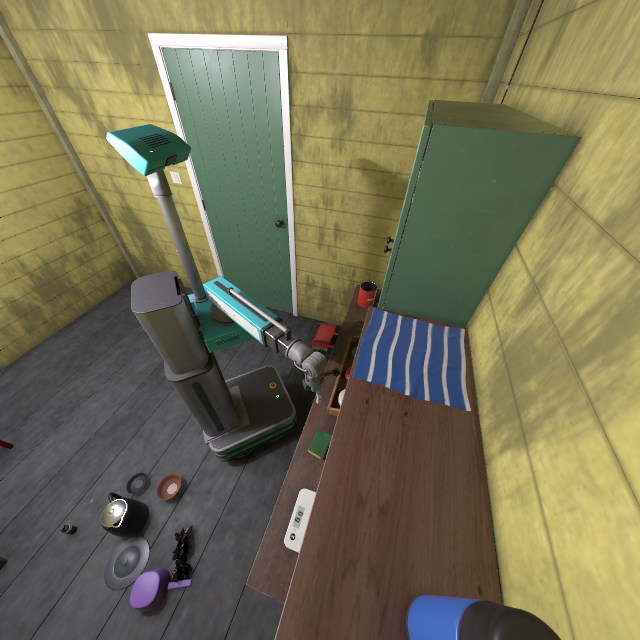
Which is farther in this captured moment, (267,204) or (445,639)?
(267,204)

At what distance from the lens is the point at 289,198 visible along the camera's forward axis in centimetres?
194.3

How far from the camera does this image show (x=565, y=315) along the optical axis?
1.417ft

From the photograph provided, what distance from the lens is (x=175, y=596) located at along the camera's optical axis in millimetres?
1298

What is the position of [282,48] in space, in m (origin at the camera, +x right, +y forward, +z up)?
(-0.204, 1.401, 1.479)

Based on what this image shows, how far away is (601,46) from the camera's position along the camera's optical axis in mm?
516

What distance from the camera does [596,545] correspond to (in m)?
0.295

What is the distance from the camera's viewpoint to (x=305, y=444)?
1.059 metres

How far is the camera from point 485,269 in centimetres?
72.8

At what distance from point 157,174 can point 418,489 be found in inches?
46.69

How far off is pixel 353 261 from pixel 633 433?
77.45 inches

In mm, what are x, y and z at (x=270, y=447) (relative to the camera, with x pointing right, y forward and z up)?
(-351, 1821, -903)

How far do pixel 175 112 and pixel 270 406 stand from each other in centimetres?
214.3

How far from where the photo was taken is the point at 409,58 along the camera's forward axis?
1.291 meters

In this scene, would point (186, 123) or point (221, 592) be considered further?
point (186, 123)

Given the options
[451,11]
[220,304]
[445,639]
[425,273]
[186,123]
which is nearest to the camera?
[445,639]

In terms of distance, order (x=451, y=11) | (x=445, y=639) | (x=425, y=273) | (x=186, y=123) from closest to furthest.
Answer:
(x=445, y=639), (x=425, y=273), (x=451, y=11), (x=186, y=123)

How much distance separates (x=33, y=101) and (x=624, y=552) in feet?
11.962

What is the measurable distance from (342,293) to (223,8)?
6.249 feet

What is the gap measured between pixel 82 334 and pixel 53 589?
6.477 ft

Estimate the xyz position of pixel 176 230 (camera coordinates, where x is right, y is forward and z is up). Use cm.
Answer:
(-56.9, 102.0, 35.5)

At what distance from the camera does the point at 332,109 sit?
152.3 cm

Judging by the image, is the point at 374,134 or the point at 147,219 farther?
the point at 147,219
